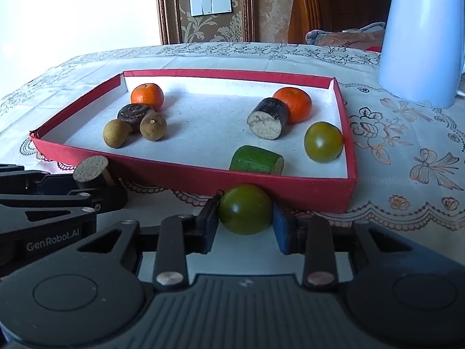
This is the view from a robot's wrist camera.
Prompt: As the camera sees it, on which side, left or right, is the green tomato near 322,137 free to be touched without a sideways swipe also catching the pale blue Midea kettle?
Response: Left.

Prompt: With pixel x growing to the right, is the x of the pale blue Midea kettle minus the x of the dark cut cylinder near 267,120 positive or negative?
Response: Positive.

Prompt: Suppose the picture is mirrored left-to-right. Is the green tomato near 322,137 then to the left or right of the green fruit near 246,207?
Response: Left.

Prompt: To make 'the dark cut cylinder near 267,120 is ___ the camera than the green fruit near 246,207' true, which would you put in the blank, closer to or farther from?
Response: Farther from.

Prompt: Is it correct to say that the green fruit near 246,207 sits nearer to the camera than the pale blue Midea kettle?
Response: Yes.

